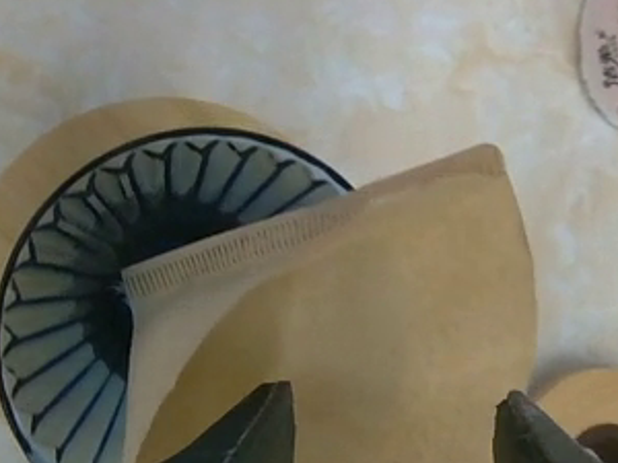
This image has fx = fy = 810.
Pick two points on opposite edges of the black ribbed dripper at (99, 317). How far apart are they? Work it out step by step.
Real span ~ 8.2 cm
Edge pixels: (10, 429), (248, 131)
Span in pixels = sqrt((248 - 10)**2 + (429 - 131)**2) = 381 px
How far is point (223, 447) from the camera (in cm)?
11.1
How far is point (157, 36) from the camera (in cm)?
37.8
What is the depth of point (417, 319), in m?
0.172
